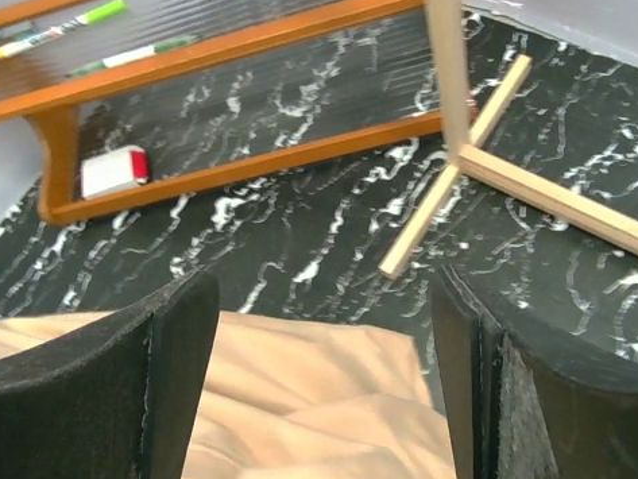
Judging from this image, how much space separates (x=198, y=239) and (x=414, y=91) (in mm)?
287

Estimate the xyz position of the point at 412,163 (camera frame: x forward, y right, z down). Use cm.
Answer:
(54.6, 9.8, -7.9)

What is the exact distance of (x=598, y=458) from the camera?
0.194 ft

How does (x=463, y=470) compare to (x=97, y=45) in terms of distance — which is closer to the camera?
(x=463, y=470)

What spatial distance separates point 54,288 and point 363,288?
1.167ft

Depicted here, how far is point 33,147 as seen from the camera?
71.1 centimetres

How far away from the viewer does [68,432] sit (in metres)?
0.075

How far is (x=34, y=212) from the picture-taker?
0.668m

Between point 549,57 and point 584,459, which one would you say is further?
point 549,57

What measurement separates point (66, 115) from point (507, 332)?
0.701 metres

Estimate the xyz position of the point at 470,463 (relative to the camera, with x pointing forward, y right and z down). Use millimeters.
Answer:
(114, 33, 48)

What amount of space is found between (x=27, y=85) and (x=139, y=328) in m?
0.506

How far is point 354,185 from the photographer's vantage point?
0.557 meters

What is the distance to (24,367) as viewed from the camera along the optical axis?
0.277 feet

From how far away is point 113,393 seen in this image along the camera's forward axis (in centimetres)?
8.9

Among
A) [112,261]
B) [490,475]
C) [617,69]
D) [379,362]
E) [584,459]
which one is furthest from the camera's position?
[112,261]

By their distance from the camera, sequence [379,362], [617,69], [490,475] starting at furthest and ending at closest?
[617,69] > [379,362] > [490,475]

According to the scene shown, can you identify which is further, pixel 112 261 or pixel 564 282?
pixel 112 261

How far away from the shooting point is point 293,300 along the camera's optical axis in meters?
0.531

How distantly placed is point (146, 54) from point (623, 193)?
1.501ft

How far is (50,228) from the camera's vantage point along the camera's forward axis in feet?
2.136

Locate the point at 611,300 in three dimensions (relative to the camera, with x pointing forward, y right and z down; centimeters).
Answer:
(44.6, 25.5, 5.3)
